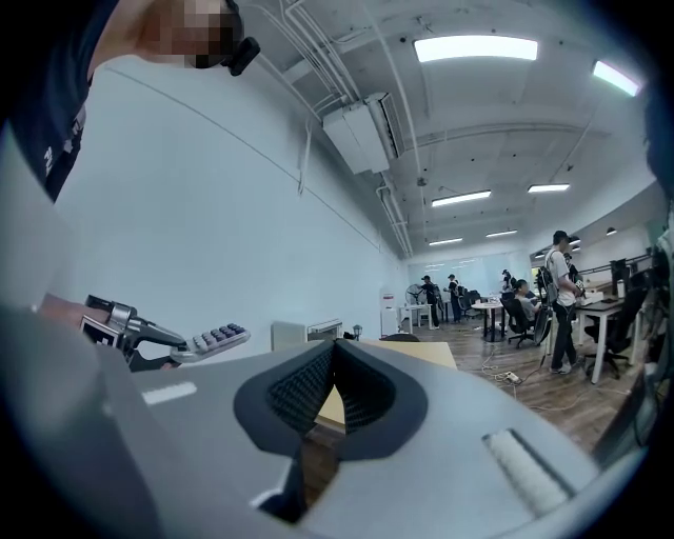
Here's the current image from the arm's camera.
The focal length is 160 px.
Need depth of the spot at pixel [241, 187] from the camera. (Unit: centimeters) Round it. 82 cm
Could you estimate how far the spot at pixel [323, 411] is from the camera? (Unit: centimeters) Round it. 44 cm
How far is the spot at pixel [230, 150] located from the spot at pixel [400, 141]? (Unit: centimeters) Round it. 192 cm
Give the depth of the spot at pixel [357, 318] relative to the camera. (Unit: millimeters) 2070 mm
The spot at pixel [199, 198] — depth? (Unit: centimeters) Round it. 60 cm
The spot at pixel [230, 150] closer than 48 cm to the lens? no
